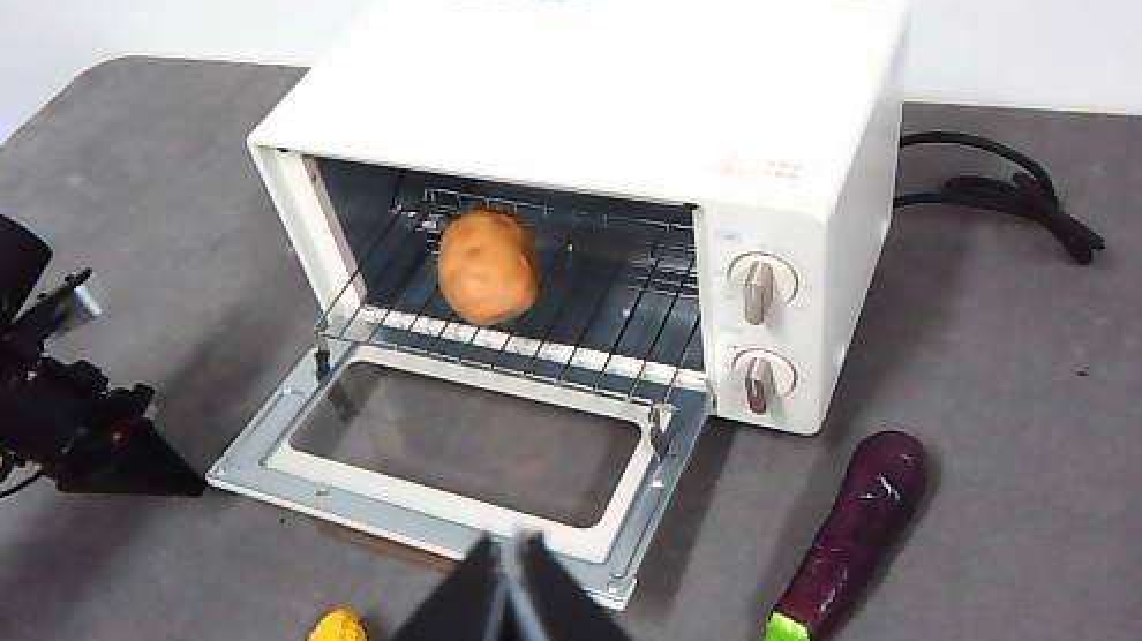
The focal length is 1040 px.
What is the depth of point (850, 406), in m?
0.681
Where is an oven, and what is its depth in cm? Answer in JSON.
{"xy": [700, 201], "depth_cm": 53.4}
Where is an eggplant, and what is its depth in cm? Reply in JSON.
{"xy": [884, 483], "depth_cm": 58.7}
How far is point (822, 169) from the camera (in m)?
0.529
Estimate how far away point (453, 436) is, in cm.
71.8
